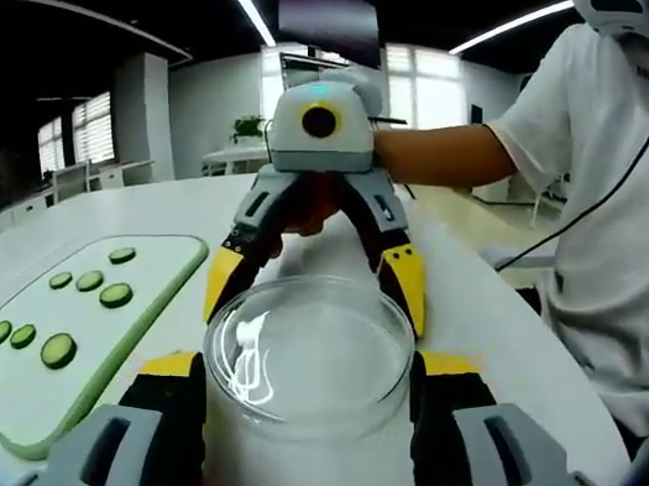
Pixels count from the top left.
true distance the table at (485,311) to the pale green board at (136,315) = 24.1 cm
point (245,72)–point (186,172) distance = 221.4 cm
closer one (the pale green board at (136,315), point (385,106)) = the pale green board at (136,315)
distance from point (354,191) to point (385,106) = 471.2 cm
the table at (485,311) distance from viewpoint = 15.4 cm
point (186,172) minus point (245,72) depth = 62.8 cm
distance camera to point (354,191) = 18.6 cm
